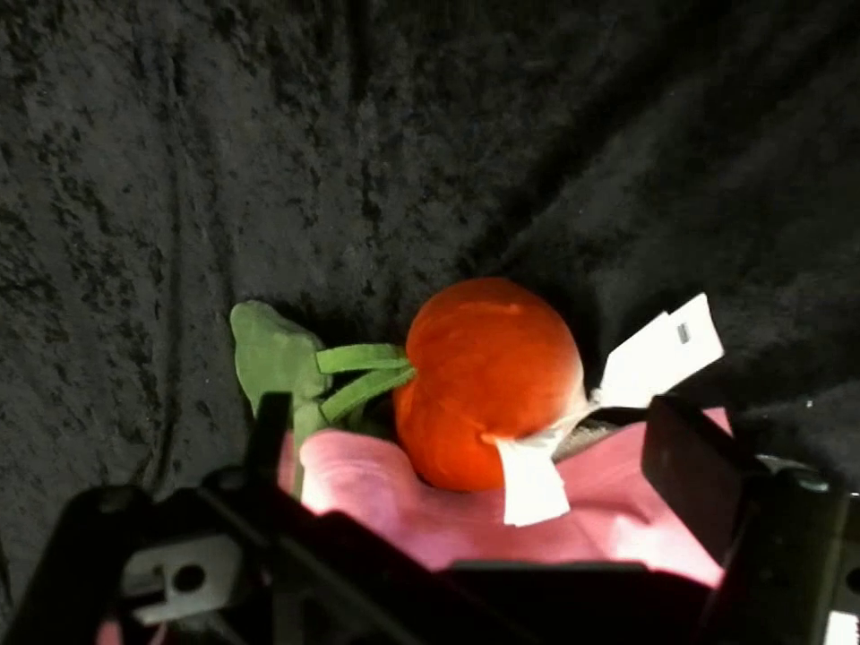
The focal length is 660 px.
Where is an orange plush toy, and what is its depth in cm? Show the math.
Position in the image: (494, 386)
Edges: (407, 453), (550, 306)
Apparent size = √((550 − 407)² + (453 − 306)²) = 205 px
Physical size ≈ 7.5 cm
Distance from the camera = focal length × physical size / apparent size = 660 × 7.5 / 205 = 24.1 cm
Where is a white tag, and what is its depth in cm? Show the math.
Position in the image: (673, 348)
Edges: (598, 397), (711, 321)
Apparent size = √((711 − 598)² + (397 − 321)²) = 136 px
Physical size ≈ 5.2 cm
Distance from the camera = focal length × physical size / apparent size = 660 × 5.2 / 136 = 25.2 cm
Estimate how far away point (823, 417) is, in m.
0.26
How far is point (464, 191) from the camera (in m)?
0.27
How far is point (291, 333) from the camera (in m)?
0.28
